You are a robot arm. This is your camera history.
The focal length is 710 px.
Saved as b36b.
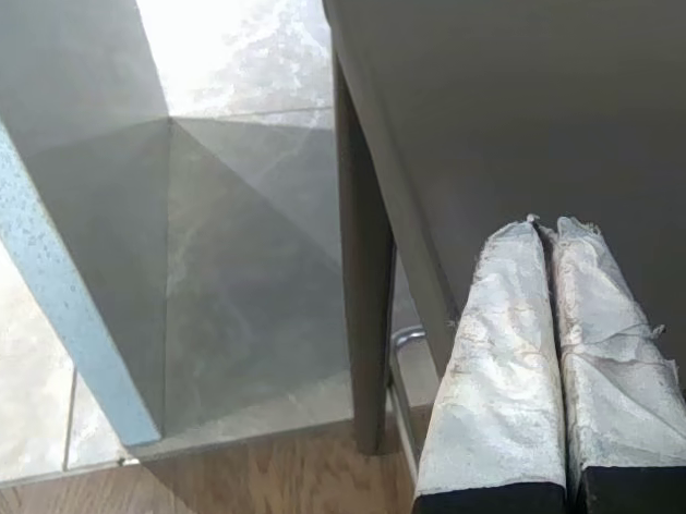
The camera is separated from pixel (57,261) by 63cm.
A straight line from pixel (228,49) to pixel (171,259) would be 54cm long.
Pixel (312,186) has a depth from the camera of 114cm.
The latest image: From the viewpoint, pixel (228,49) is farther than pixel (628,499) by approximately 134cm.
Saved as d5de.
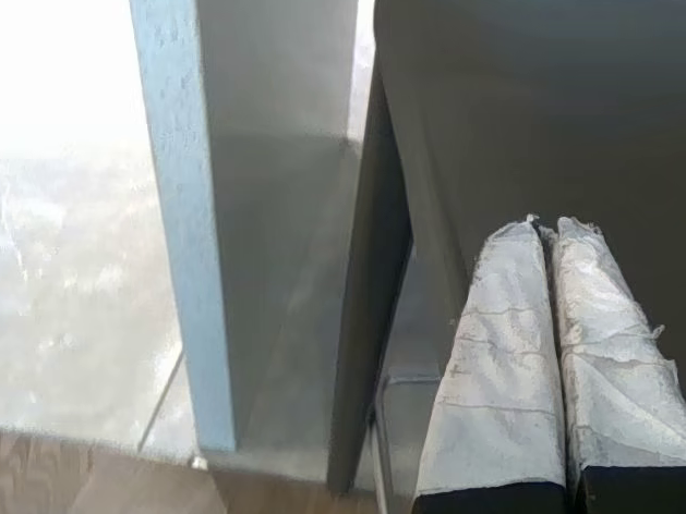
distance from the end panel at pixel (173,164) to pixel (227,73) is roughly 7cm
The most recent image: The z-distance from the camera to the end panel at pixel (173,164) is 52cm.
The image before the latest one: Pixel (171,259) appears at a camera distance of 105cm.
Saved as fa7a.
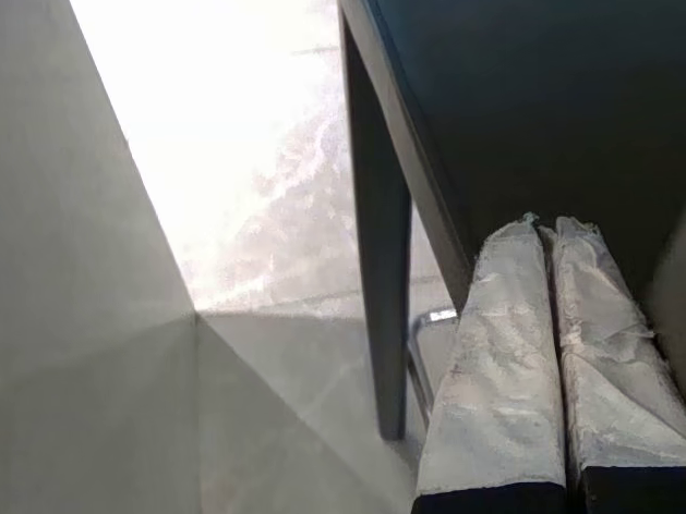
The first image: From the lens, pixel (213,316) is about 98cm away.
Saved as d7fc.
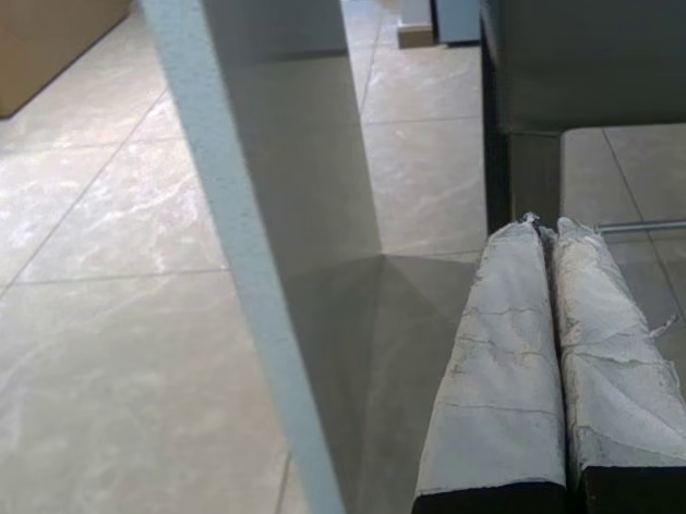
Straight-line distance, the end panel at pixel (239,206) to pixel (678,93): 36cm.
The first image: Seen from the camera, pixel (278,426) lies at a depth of 86cm.
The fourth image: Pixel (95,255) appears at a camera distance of 154cm.
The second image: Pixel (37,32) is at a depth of 136cm.
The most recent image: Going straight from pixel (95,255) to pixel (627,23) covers 128cm.
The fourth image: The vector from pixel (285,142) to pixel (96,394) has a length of 66cm.
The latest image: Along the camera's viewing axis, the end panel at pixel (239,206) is 61cm out.
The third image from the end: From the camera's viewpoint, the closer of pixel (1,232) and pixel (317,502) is pixel (317,502).
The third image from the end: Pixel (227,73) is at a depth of 52cm.
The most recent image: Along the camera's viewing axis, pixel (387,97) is 200cm out.
